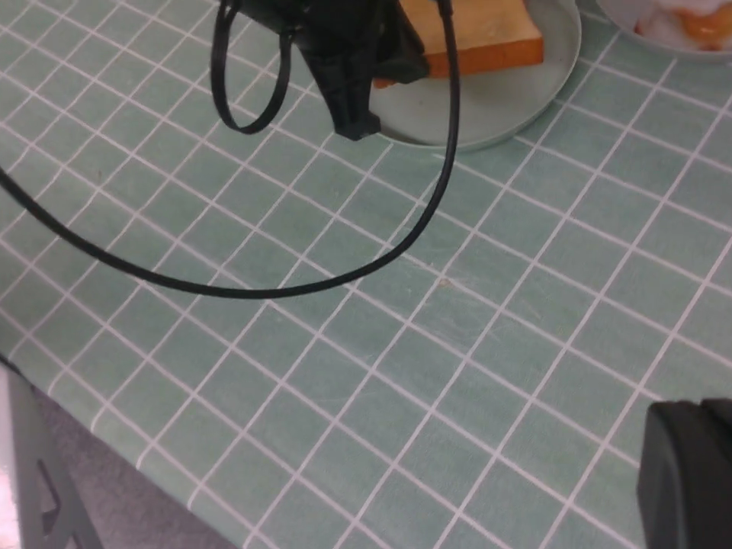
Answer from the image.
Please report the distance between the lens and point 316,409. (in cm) Approx. 44.8 centimeters.
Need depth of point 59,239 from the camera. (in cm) Approx. 57.6 centimeters.
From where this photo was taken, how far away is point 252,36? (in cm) Approx. 61.6 centimeters.
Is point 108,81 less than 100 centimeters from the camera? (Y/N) Y.
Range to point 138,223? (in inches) Approx. 22.0 inches.
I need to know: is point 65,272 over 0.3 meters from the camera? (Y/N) Y.
